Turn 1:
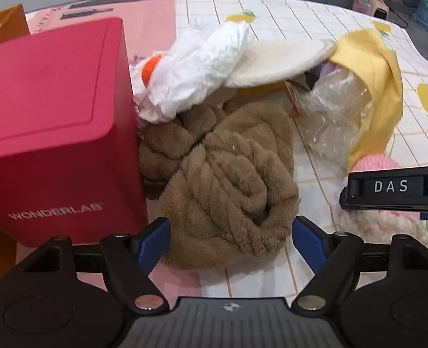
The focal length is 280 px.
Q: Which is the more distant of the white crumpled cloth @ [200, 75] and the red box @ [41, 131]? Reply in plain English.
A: The white crumpled cloth, it's more distant.
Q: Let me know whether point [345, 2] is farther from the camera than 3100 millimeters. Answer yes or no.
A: no
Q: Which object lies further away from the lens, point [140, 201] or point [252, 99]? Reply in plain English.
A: Point [252, 99] sits farther back.
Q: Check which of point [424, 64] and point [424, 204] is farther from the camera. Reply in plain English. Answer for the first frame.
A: Point [424, 64] is the farther one.
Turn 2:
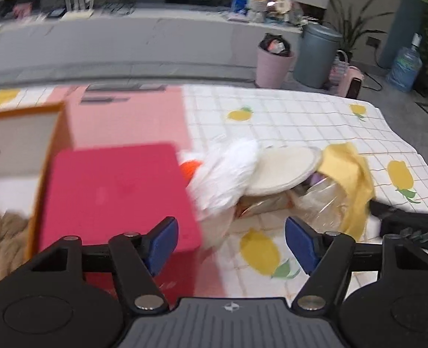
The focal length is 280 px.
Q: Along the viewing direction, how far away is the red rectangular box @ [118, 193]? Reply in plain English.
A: 202 millimeters from the camera.
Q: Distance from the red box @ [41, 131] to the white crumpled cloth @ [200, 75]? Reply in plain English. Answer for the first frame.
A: Roughly 117 millimeters.
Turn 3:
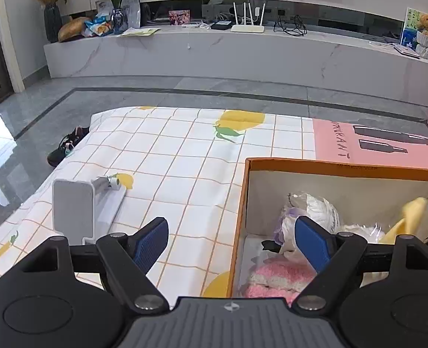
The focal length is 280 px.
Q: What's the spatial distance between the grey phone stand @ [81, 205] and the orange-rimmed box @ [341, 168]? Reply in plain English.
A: I'd say 268 millimeters.
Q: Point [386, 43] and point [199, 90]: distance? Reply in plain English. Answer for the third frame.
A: Approximately 1243 millimeters.
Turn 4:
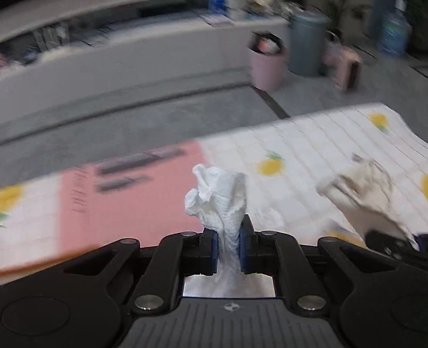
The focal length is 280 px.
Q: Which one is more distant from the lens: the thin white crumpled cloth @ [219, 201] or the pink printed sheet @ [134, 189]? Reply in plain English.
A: the pink printed sheet
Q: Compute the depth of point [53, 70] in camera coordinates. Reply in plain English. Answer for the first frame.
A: Somewhere near 129 millimeters.
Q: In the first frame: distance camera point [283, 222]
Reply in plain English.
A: Point [283, 222] sits about 182 millimeters away.
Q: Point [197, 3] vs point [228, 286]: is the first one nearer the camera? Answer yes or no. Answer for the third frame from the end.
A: no
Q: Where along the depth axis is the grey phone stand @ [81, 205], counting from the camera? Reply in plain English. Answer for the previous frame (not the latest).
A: Its depth is about 281 millimeters.
